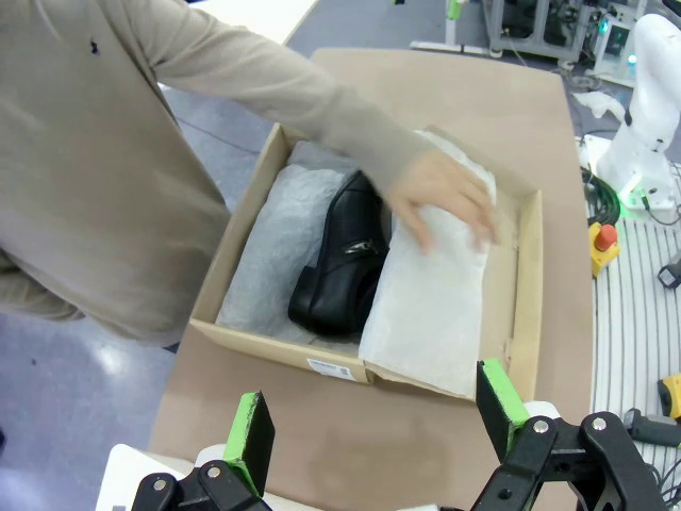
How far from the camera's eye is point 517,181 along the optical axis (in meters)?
0.56

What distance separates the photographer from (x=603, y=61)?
1.83 metres

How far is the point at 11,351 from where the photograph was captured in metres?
1.67

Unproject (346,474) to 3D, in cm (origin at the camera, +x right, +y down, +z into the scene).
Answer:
(0.7, 27.1, 44.3)

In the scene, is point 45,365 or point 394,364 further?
point 45,365

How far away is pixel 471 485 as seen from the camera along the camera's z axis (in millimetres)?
411

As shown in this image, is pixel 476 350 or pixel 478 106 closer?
pixel 476 350

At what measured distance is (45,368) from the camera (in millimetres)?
1597

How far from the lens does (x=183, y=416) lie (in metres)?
0.50

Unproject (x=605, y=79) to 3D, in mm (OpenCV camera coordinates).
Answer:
(1695, -1164, 1870)

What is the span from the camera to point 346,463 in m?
0.45

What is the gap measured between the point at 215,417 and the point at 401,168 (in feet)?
1.34

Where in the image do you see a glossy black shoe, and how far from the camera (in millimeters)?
(341, 266), 479 millimeters

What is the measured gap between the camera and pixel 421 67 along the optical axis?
776 millimetres

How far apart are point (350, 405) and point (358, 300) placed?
0.14 meters

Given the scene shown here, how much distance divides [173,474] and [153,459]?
0.03 meters

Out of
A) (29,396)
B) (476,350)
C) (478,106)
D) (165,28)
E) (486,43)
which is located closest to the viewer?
(165,28)

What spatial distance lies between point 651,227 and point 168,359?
1771 millimetres
